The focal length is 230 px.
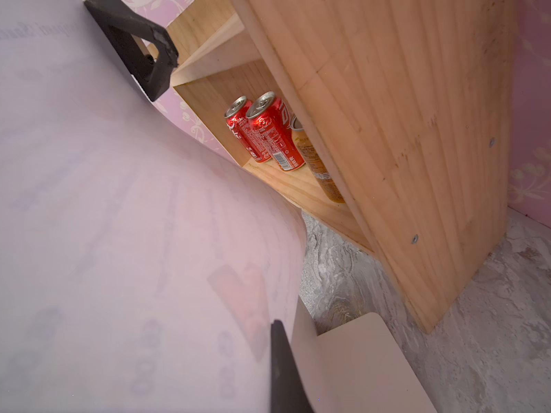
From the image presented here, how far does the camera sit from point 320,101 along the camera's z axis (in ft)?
0.424

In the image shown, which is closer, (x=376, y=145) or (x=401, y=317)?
(x=376, y=145)

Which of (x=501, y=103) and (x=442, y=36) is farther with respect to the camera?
(x=501, y=103)

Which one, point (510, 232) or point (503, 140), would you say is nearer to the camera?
point (503, 140)

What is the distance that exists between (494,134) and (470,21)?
12.7 centimetres

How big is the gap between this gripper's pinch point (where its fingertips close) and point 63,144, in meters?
0.100

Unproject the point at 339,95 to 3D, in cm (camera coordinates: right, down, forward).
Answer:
(3.6, -6.0, 13.4)

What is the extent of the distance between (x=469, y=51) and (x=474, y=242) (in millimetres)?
241

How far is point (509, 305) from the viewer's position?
330 millimetres

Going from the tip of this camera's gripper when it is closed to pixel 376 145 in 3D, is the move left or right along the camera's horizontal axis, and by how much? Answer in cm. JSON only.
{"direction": "right", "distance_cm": 7.3}

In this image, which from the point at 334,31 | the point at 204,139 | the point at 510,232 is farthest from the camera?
the point at 204,139

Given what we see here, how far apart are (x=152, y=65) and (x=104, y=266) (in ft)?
0.555

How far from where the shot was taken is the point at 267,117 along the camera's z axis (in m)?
0.339

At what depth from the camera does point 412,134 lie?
17.9 centimetres

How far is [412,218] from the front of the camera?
0.221 m

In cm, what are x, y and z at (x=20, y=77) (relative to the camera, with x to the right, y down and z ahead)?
(-9.2, -4.3, 7.9)

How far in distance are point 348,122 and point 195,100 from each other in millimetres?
383

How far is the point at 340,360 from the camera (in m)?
0.398

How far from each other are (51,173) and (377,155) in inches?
6.89

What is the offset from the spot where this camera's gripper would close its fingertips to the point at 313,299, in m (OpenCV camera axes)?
(0.082, 0.133, 0.394)

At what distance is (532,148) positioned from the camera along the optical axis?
308 mm

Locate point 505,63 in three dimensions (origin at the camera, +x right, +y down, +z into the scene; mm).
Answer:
(204, -119, 211)

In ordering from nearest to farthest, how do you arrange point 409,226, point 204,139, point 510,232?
point 409,226, point 510,232, point 204,139

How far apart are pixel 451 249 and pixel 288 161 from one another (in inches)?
9.69

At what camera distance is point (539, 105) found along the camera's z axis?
27.0 centimetres

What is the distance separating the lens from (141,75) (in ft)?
0.552

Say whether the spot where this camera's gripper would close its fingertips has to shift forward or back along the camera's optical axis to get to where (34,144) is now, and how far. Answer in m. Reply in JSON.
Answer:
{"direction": "back", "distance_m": 0.027}
